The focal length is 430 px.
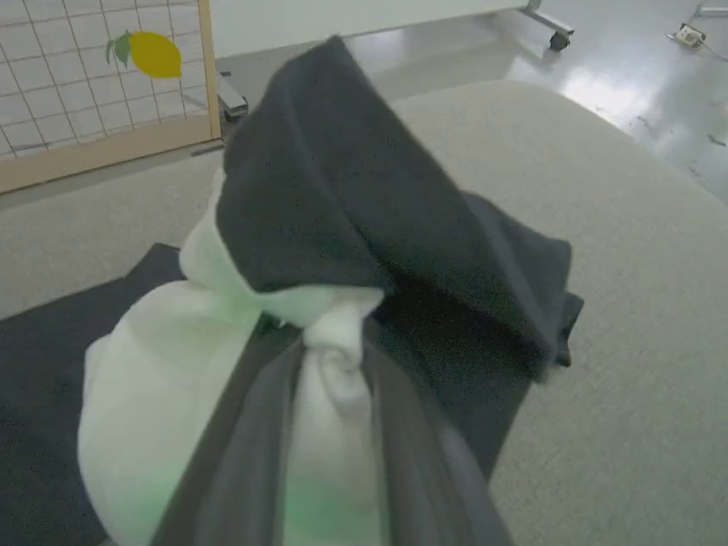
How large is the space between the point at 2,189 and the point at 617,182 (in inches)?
35.91

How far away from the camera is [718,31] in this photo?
1.808 meters

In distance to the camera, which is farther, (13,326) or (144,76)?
(144,76)

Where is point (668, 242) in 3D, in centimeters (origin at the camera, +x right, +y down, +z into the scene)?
(24.2, -2.5, 36.2)

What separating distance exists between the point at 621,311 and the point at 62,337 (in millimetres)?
340

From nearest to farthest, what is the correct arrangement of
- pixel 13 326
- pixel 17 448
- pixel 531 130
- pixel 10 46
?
pixel 17 448
pixel 13 326
pixel 531 130
pixel 10 46

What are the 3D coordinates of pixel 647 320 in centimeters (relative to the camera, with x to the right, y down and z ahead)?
(18.6, 3.1, 30.2)

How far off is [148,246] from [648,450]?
30.9 centimetres

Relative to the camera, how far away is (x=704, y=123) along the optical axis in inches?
51.86

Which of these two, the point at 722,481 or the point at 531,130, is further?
the point at 531,130

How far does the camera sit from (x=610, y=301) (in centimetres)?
30.5

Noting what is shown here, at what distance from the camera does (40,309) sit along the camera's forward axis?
21.1cm

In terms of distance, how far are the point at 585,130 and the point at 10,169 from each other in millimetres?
863

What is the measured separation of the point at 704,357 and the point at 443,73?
44.39 inches

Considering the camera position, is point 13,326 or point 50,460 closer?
point 50,460

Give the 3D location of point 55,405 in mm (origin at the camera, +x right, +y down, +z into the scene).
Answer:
(-144, 63, 185)

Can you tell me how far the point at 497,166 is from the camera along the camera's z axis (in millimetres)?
377

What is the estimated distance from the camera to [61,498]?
16.6cm

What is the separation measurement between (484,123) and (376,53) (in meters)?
0.954

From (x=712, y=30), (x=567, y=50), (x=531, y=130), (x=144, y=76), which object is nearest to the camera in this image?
(x=531, y=130)

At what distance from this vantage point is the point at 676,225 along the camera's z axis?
1.244 ft

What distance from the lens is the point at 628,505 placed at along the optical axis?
22.6 centimetres

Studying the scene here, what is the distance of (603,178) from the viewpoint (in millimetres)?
401
